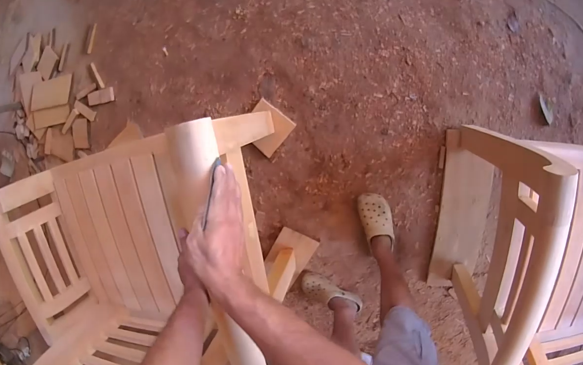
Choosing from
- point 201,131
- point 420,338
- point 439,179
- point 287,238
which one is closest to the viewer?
point 201,131

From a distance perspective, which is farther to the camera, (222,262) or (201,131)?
(201,131)

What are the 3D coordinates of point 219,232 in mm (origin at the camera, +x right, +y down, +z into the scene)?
(-90, 62, 370)

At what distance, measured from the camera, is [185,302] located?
0.448 m

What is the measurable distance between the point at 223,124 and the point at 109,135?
2.873 ft

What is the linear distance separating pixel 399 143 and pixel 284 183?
0.442m

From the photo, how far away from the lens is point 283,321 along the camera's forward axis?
0.343 meters

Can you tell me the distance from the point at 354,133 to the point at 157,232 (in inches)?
27.85

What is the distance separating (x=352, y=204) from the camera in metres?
1.087

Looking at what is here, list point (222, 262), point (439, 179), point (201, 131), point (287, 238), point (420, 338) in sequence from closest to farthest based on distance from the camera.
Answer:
point (222, 262) → point (201, 131) → point (420, 338) → point (439, 179) → point (287, 238)

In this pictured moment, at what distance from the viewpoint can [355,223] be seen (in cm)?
110.6

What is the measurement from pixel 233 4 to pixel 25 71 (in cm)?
120.9

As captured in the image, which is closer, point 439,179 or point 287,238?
point 439,179

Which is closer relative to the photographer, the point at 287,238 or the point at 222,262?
the point at 222,262

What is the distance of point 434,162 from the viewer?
0.989m

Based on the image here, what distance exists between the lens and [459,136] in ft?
3.084

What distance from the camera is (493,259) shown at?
0.678 m

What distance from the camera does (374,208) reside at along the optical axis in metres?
1.037

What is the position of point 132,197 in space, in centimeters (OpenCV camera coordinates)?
(-44.1, 3.4, 76.4)

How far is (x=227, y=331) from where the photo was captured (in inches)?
19.75

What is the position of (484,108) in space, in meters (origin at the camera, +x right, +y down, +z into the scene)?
(0.692, -0.282, 0.900)

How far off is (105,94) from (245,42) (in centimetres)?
67.0

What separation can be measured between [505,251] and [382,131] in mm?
561
